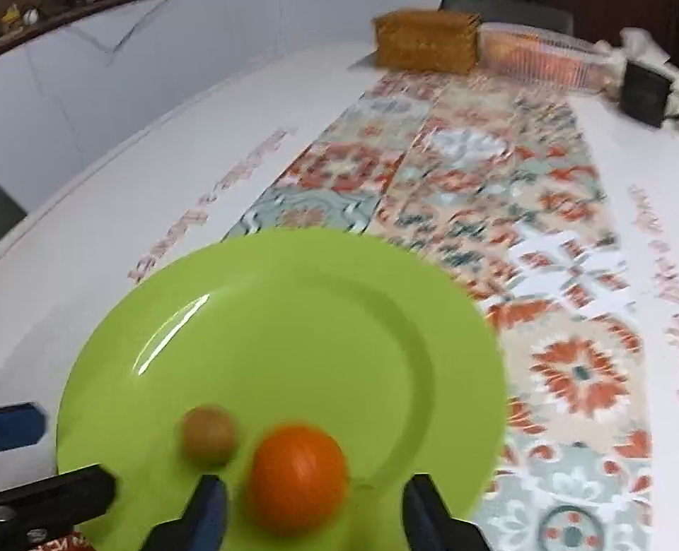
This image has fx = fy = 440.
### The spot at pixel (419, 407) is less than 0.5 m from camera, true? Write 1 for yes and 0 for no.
1

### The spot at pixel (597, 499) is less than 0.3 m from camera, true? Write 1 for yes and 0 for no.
1

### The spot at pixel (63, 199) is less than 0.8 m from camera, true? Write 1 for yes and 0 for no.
1

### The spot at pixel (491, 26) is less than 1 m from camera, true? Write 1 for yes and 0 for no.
1

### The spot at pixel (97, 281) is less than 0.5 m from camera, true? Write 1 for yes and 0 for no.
1

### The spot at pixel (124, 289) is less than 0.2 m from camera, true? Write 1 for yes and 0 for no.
0

